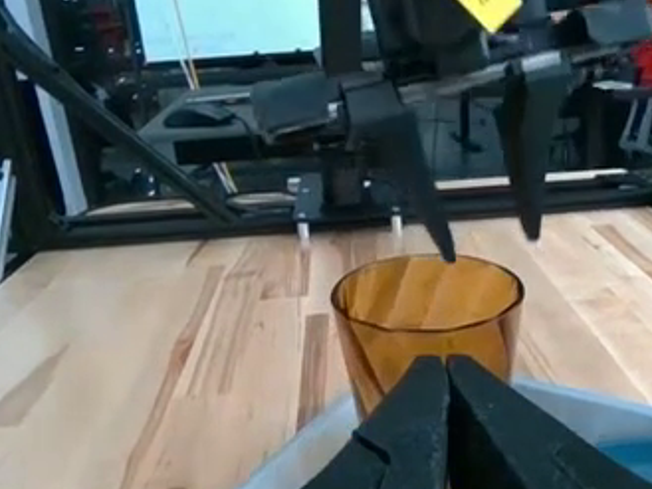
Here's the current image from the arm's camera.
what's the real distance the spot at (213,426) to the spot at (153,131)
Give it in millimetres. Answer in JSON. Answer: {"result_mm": 814}
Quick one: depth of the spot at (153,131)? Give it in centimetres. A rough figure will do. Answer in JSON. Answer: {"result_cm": 114}
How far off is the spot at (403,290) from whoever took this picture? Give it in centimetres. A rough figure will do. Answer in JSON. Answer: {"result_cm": 32}
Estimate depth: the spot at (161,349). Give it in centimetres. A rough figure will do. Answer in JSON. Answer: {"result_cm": 52}
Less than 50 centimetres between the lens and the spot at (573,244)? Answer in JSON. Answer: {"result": false}
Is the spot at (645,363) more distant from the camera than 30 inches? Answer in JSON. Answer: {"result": false}
